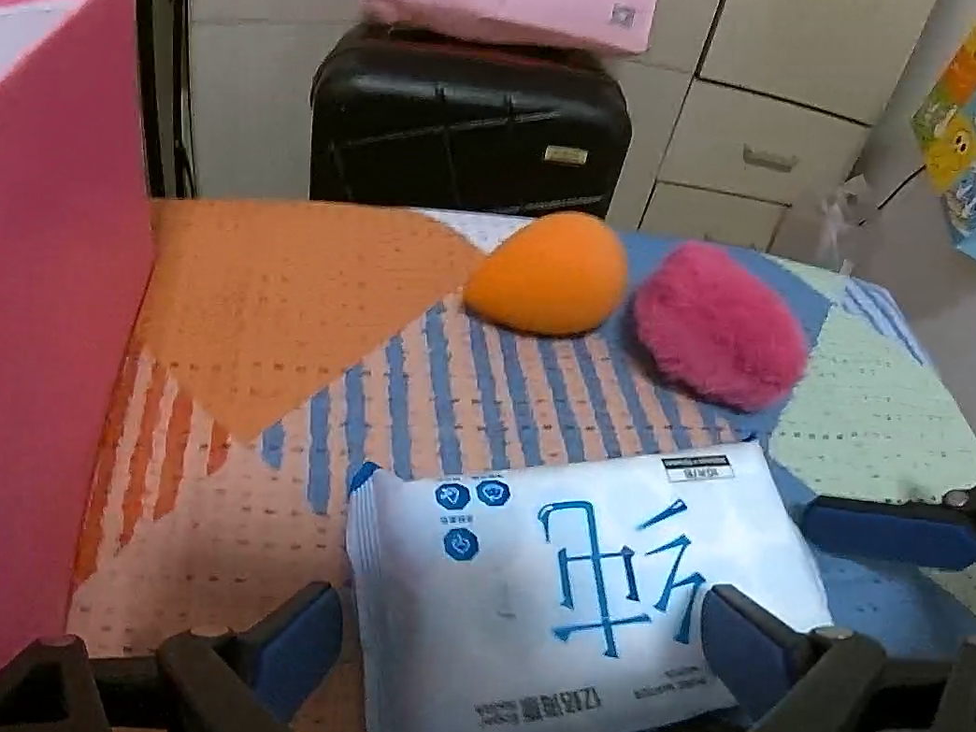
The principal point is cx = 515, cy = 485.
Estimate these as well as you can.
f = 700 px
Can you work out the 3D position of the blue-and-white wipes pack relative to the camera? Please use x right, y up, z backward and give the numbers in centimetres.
(0.2, -3.8, -14.8)
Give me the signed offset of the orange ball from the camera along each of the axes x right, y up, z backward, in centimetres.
(1.3, 4.9, -21.6)
